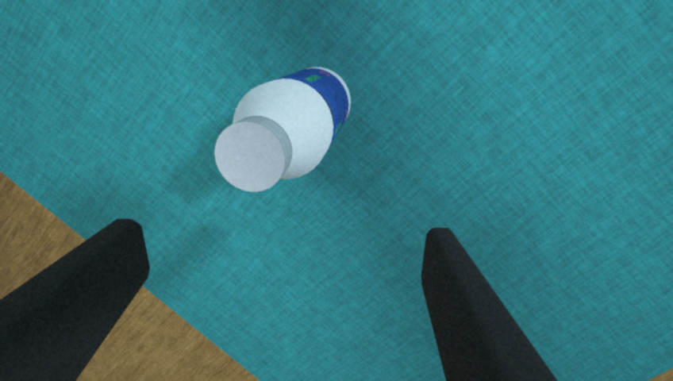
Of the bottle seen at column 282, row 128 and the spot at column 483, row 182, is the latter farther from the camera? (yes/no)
yes

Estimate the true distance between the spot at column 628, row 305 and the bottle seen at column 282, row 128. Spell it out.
three hundred thirty-four millimetres

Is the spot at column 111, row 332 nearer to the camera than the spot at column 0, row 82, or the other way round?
the spot at column 0, row 82

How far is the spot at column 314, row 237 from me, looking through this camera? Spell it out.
three hundred fifty-three millimetres

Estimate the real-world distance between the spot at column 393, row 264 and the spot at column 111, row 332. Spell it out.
one thousand four hundred seventy millimetres

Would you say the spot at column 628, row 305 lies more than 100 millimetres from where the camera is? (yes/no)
yes

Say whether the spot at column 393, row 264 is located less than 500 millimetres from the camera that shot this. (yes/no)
yes

